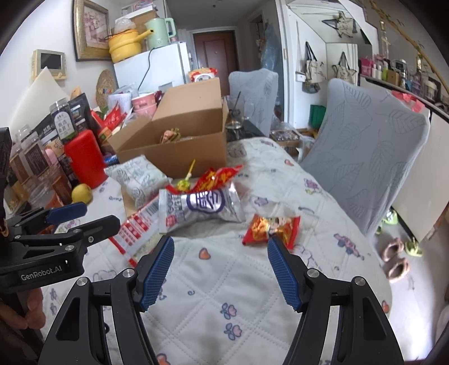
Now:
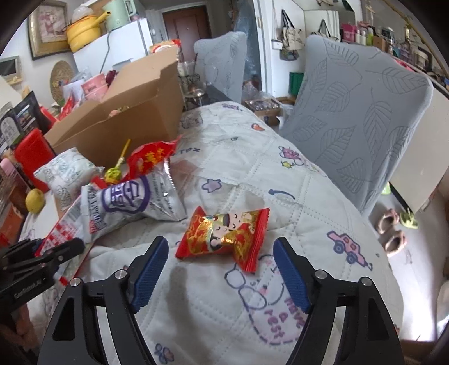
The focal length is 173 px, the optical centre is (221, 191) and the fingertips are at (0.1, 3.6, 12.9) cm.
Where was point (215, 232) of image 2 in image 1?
[271, 226]
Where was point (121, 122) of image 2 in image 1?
[192, 146]
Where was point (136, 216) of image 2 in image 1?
[207, 217]
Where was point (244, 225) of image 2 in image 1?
[287, 223]
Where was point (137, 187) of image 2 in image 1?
[216, 196]
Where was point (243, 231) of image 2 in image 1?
[287, 226]
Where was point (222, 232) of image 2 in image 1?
[276, 226]
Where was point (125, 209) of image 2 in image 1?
[204, 210]
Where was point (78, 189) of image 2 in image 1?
[152, 192]
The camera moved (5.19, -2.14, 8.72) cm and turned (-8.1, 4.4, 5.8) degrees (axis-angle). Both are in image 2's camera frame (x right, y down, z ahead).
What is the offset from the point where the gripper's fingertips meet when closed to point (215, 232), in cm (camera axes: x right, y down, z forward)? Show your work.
Match in image 1: (271, 226)
Lens distortion: too large to triangulate
Estimated depth ≈ 12.1 cm
Right of the camera = (x − centre x) × depth / focal length = (215 − 221) × 12.1 / 173 = -0.4 cm
Down from the camera = (y − centre y) × depth / focal length = (232 − 191) × 12.1 / 173 = 2.9 cm
Offset = (right, down, depth) − fingertips = (-0.4, 2.9, 12.1) − (0.1, 3.6, 12.9) = (-0.5, -0.7, -0.8) cm
Is that point where the fingertips would close? yes
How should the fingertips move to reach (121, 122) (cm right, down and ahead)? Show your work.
Match in image 1: (192, 146)
Lens distortion: too large to triangulate
Estimated depth ≈ 19.6 cm
Right of the camera ≈ -13.7 cm
Down from the camera ≈ -9.5 cm
Offset = (right, down, depth) − fingertips = (-13.7, -9.5, 19.6) − (0.1, 3.6, 12.9) = (-13.8, -13.1, 6.7) cm
Is that point where the fingertips would close? no
